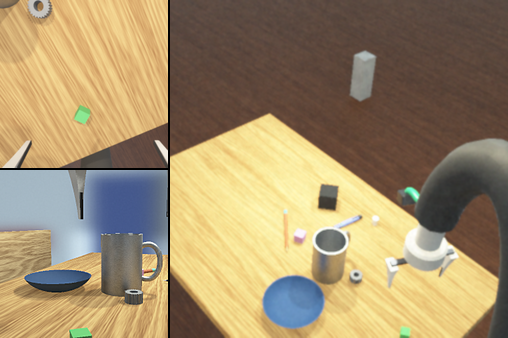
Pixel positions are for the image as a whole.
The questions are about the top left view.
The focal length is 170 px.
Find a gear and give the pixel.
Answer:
(35, 9)

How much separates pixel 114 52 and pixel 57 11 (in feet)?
0.33

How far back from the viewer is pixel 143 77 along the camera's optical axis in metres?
0.27

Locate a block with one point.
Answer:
(82, 114)

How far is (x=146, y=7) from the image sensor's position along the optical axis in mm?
240

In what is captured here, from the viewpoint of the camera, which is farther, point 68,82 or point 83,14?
point 68,82

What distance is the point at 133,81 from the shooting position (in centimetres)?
27.5

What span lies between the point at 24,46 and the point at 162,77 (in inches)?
8.76

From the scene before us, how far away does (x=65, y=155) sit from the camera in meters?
0.33

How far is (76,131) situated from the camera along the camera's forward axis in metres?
0.31

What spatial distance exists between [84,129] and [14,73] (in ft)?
0.50

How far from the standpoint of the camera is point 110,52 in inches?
10.31

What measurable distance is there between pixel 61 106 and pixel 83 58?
0.296 ft

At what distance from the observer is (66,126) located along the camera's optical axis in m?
0.31

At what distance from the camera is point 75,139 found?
1.026ft

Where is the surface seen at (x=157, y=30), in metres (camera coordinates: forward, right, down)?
(0.249, 0.107, -0.078)

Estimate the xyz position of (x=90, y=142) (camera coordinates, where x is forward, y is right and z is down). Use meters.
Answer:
(0.314, 0.013, 0.108)
